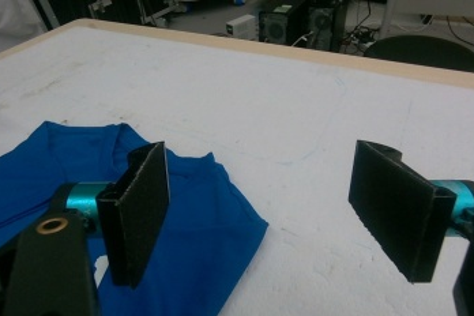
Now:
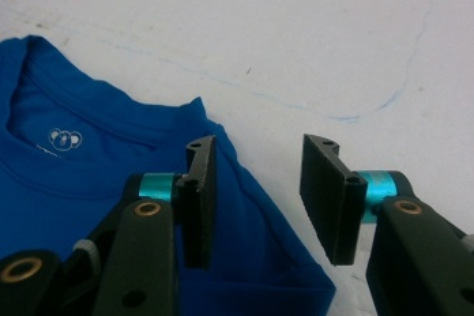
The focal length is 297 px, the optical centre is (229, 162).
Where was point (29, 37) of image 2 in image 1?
[121, 124]
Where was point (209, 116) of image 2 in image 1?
[216, 163]
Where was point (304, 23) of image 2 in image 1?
[268, 118]
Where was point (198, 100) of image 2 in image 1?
[210, 153]
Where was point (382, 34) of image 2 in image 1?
[308, 124]
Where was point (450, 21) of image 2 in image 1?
[343, 118]
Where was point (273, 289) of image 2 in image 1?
[243, 231]
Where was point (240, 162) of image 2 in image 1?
[230, 181]
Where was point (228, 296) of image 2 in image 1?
[223, 235]
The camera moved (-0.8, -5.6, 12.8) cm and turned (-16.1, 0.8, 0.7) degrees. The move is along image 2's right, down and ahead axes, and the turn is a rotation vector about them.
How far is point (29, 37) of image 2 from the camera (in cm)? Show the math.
Same point in image 1: (121, 124)
Lens distortion: small
Corrected for the turn = (121, 124) rotated by (16.1, -0.8, -0.7) degrees = (106, 35)
Shift in x = 106 − 29 = 77 px
Pixels from centre = 106 − 229 = -123 px
Depth = (focal length × move right − pixels from centre × move ahead) / shift = (297 × (-0.8) − (-123) × 12.8) / 77 = (-237.6 − (-1574.4)) / 77 = 1336.8 / 77 = 17.4 cm
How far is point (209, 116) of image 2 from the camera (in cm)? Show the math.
Same point in image 1: (216, 163)
Lens distortion: small
Corrected for the turn = (216, 163) rotated by (16.1, -0.8, -0.7) degrees = (211, 78)
Shift in y = 78 − 116 = -38 px
Pixels from centre = 78 − 162 = -84 px
Depth = (focal length × move down − pixels from centre × move ahead) / shift = (297 × (-5.6) − (-84) × 12.8) / (-38) = (-1663.2 − (-1075.2)) / (-38) = -588 / (-38) = 15.5 cm
